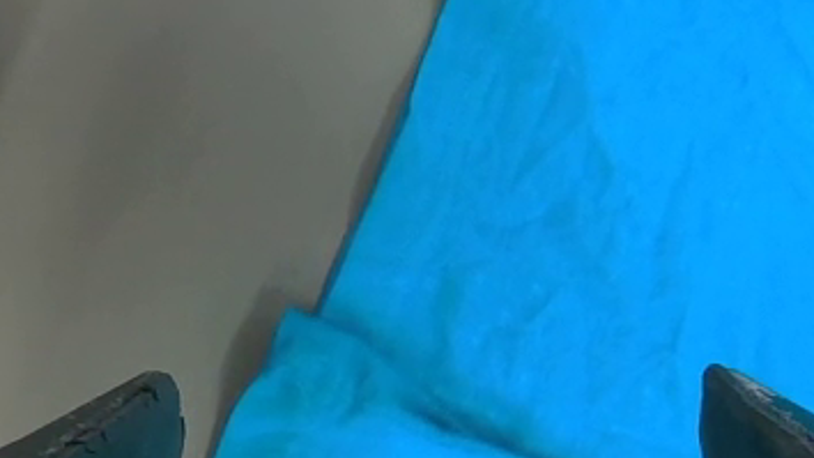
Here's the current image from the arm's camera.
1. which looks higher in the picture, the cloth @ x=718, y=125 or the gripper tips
The cloth @ x=718, y=125
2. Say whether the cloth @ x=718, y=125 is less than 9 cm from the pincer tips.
No
